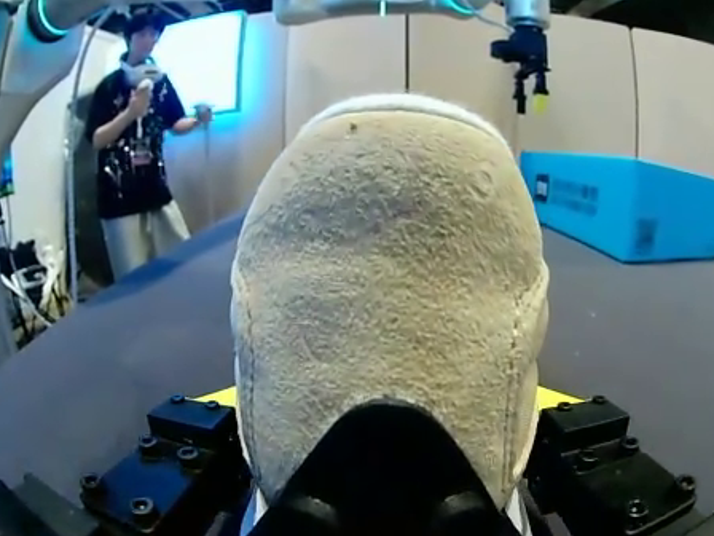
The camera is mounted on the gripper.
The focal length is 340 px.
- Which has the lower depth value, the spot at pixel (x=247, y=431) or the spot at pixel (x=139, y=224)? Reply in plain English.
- Between the spot at pixel (x=247, y=431) and the spot at pixel (x=139, y=224), the one that comes first in depth is the spot at pixel (x=247, y=431).
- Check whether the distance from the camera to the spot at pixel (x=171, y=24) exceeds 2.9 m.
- no
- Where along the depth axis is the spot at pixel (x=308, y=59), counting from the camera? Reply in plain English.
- The depth of the spot at pixel (x=308, y=59) is 1.661 m.
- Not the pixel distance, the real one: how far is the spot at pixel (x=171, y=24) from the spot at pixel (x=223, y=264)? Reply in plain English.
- The vector from the spot at pixel (x=171, y=24) to the spot at pixel (x=223, y=264) has a length of 2.075 m.
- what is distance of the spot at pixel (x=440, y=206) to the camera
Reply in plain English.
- Measured from the camera, the spot at pixel (x=440, y=206) is 0.056 m away.
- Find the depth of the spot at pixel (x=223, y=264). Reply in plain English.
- The spot at pixel (x=223, y=264) lies at roughly 0.380 m from the camera.
